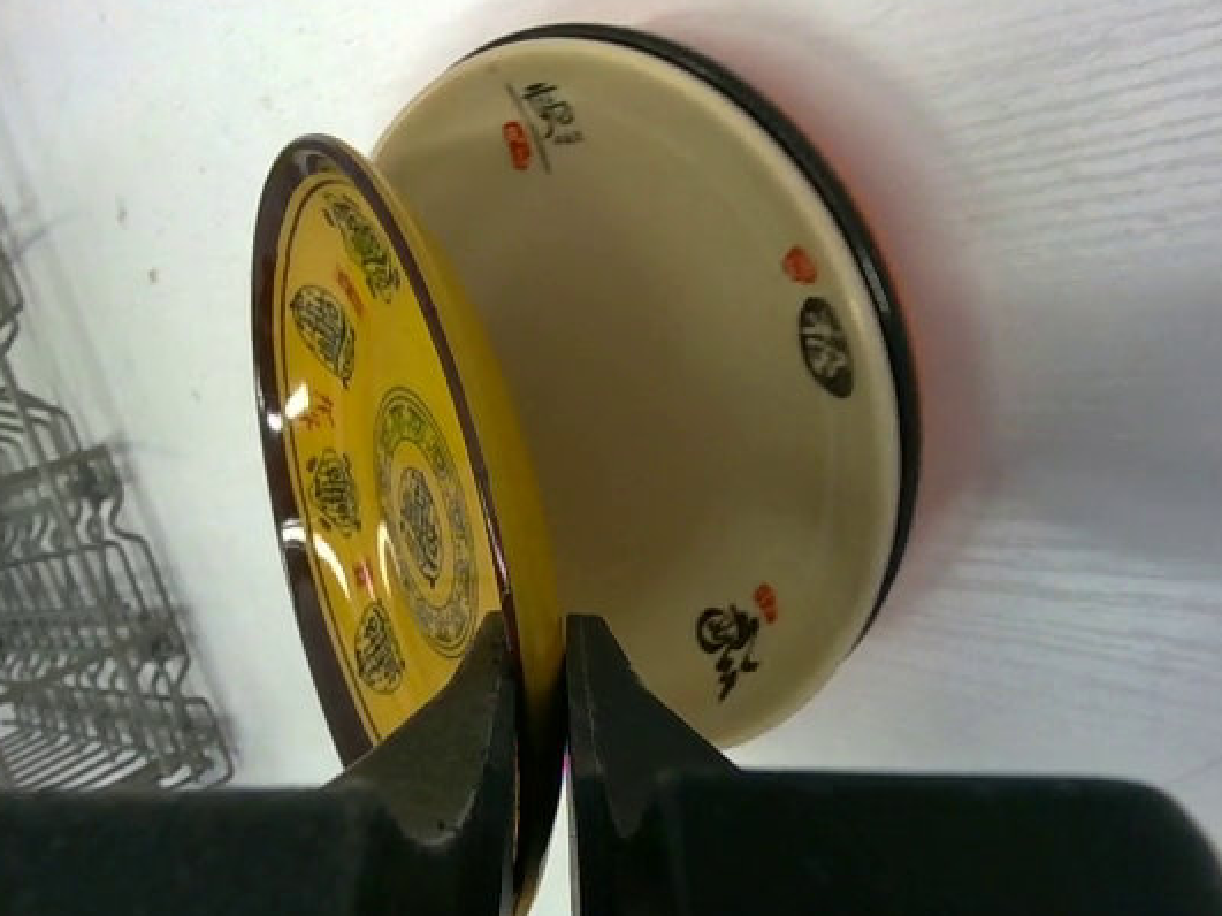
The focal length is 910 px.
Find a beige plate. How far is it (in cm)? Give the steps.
Position in the image: (673, 279)
Edges: (551, 28), (825, 679)
Size in pixels = sqrt((825 - 551)^2 + (679 - 28)^2) = 706 px
Real size: about 12.8 cm
Depth = focal length * real size / size in pixels = 910 * 12.8 / 706 = 16.5 cm
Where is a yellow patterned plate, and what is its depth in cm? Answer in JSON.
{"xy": [408, 516], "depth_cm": 20.7}
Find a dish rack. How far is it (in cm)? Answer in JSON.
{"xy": [19, 659], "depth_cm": 61.7}
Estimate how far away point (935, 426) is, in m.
0.17
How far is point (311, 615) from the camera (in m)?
0.24
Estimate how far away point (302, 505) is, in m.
0.24
